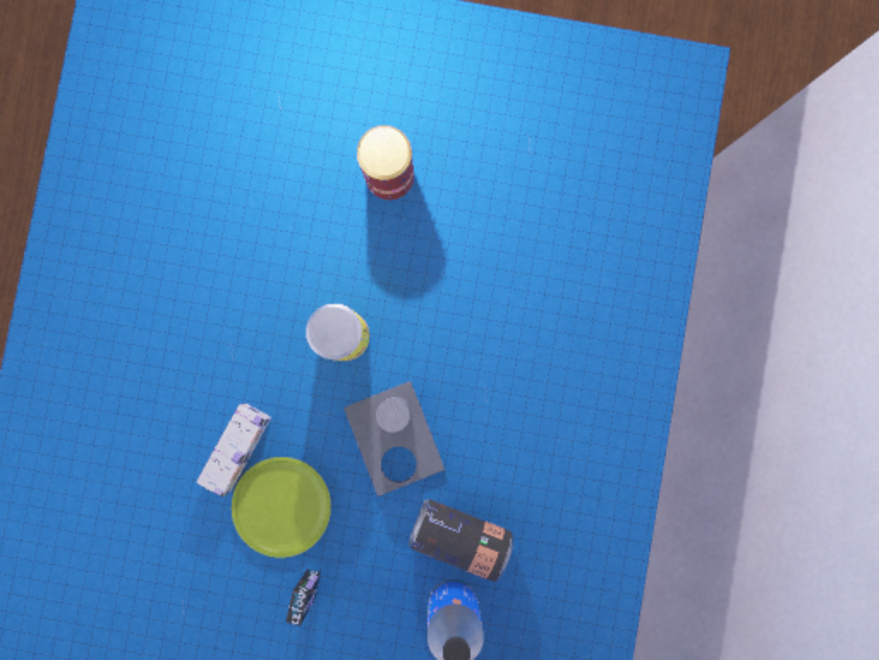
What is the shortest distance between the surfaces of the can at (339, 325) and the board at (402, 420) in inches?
2.1
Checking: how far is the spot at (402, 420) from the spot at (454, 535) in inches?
6.1
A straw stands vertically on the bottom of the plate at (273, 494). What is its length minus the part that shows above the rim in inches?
0.3
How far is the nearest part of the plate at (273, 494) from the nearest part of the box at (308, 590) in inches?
0.9
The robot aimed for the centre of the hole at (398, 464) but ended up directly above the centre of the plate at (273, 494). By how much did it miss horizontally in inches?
6.4
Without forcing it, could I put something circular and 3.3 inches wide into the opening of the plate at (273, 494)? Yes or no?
yes
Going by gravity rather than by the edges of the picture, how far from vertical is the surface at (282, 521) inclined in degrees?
90
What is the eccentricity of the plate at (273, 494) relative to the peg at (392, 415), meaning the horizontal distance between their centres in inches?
7.6
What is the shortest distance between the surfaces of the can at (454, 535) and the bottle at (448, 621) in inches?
0.9
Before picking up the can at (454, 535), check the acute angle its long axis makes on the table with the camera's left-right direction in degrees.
22
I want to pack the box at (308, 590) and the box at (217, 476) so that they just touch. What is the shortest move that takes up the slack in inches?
5.6
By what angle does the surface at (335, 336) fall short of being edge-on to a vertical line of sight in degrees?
90
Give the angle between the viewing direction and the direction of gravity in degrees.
3
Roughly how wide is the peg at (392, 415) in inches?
1.6
